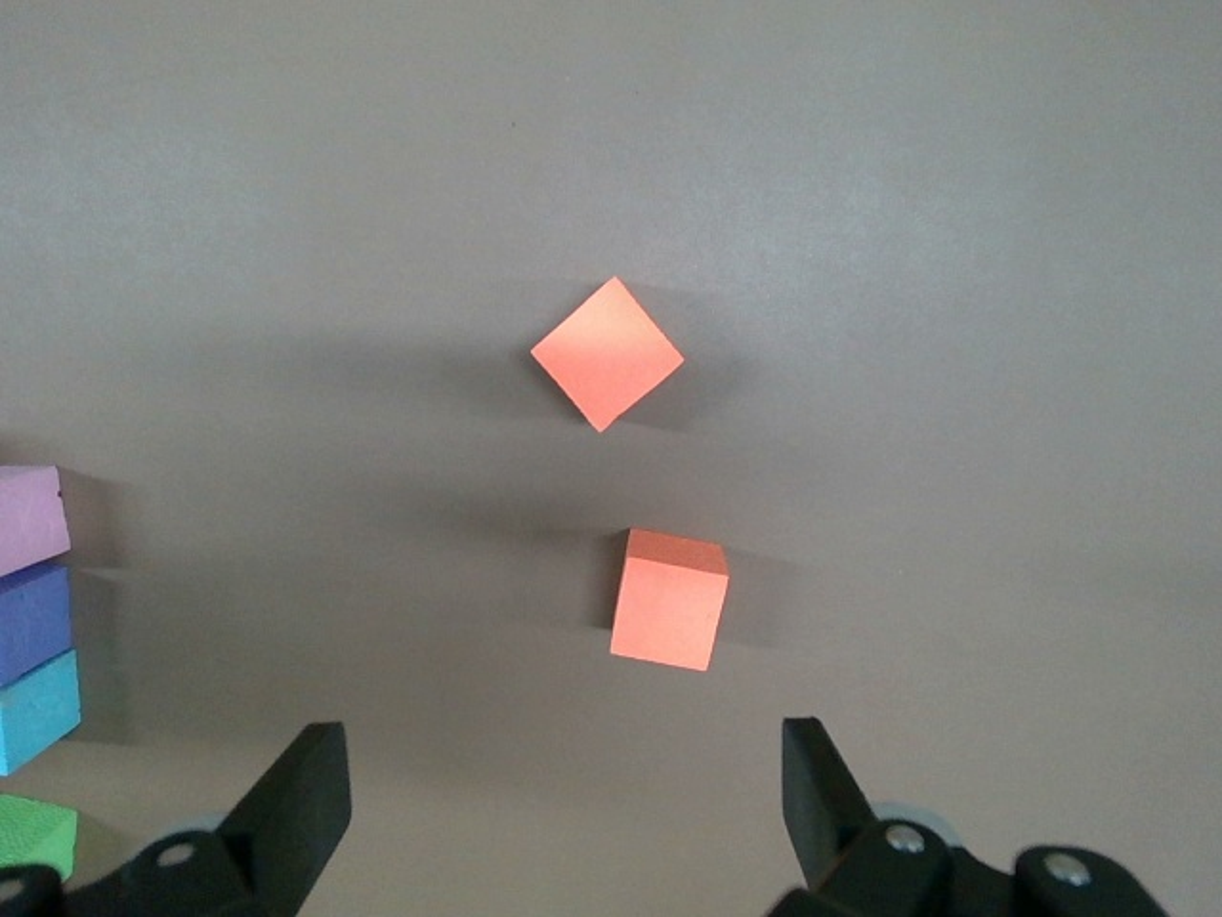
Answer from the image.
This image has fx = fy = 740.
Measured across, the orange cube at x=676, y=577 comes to 2.3 inches.
